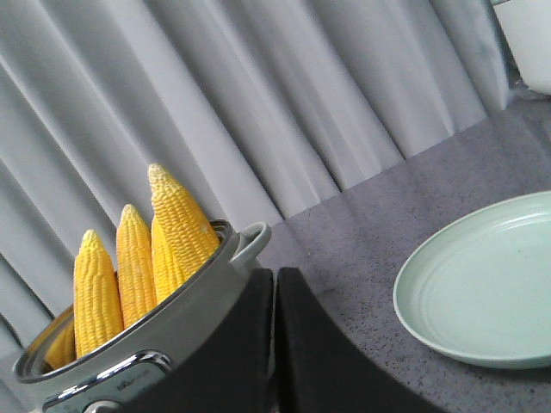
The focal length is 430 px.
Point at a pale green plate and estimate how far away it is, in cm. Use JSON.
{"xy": [473, 287], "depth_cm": 35.9}
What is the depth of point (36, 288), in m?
0.952
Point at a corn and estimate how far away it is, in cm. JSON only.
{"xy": [136, 288], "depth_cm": 47.2}
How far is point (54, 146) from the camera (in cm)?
85.5
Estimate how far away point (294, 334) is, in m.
0.083
